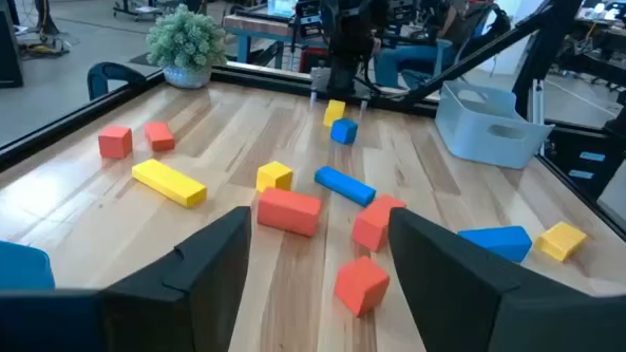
### If a tool must reach the red-orange block at 361,283 from the side facing the small yellow block at 563,237, is that left or right, from the camera's view?
right

### If the gripper moved a little to the left in this view, would it get closer to the red-orange block at 361,283?
no

### If you cropped rows off the top of the photo one at a time, which of the small yellow block at 563,237 or the blue block at 328,177 would disappear first?
the blue block

### If I slice the image with a vertical cut through the gripper, which piece, right or left, would not contain the small yellow block at 563,237?
left

